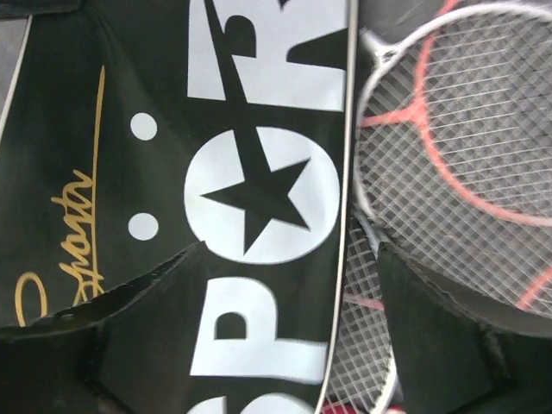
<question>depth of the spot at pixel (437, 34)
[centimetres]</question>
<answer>About 26.2 centimetres.</answer>
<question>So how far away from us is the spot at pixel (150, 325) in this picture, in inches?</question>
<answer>It's about 3.6 inches away.</answer>
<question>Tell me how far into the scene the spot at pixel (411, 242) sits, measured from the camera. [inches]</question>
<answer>About 11.3 inches from the camera.</answer>
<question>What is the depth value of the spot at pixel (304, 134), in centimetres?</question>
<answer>About 25.0 centimetres.</answer>
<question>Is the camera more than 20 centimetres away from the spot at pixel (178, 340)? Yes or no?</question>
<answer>No.</answer>
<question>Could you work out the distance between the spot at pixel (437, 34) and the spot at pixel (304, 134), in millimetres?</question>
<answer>125 millimetres or so.</answer>
